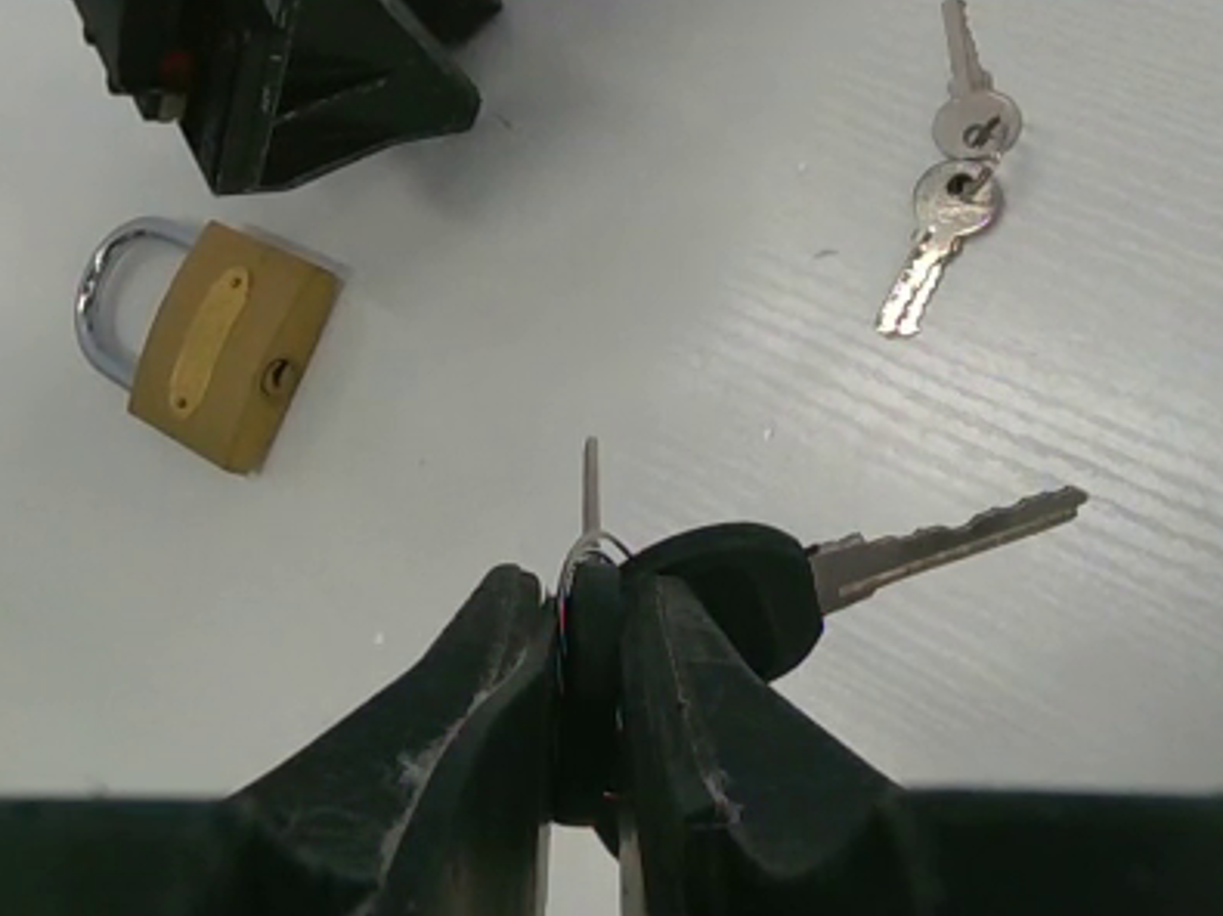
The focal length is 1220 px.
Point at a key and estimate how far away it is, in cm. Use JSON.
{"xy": [958, 199], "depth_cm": 28.5}
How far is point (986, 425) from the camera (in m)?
0.276
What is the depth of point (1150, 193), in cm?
26.9
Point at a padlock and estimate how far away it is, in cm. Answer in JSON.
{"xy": [249, 307], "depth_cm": 36.1}
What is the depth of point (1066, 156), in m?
0.279
